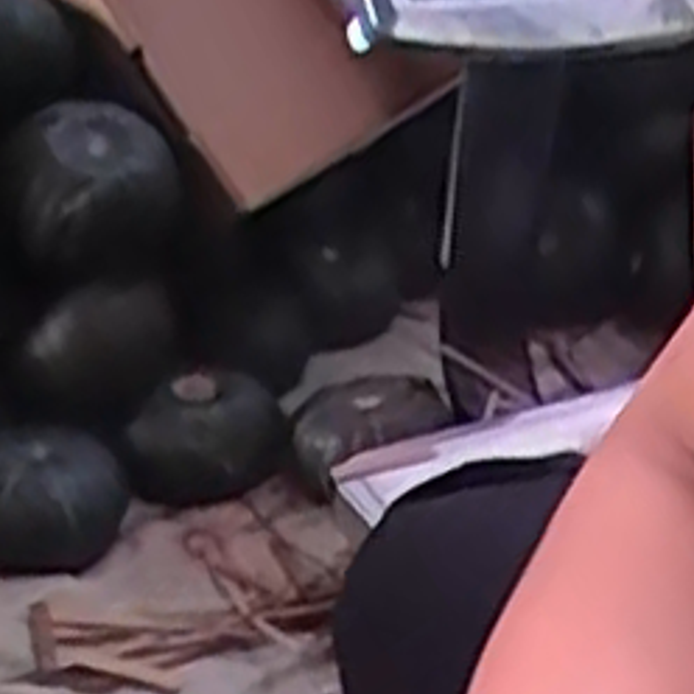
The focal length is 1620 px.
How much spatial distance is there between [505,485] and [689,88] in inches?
24.40

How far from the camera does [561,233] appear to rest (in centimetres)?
113.3

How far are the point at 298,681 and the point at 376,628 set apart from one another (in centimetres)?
15.5

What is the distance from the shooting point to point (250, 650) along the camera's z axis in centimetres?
81.7

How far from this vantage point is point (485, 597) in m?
0.659

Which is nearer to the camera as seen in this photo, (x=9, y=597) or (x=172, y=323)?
(x=9, y=597)

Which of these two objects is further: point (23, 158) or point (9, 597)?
point (23, 158)

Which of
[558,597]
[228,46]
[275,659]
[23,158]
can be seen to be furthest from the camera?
[228,46]

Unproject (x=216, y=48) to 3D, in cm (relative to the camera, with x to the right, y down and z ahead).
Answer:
(-8.4, -19.1, 107.4)

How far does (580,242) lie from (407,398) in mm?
248

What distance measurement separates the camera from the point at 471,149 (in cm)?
93.2

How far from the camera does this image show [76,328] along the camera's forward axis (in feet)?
3.120

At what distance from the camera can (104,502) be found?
90.7 cm

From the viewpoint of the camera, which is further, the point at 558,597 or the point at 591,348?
the point at 591,348

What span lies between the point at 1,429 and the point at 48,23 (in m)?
0.261

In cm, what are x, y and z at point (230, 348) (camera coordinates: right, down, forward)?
(-7.2, 0.1, 101.4)

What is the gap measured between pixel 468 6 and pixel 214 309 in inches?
10.51

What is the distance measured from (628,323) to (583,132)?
5.65 inches

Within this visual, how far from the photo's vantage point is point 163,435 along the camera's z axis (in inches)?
37.09

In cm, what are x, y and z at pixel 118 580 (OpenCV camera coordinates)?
(-12.2, 12.4, 86.0)

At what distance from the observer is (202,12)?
1.074 meters

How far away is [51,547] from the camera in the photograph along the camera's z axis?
87.8 centimetres

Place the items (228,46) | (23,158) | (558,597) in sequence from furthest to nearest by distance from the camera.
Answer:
(228,46)
(23,158)
(558,597)
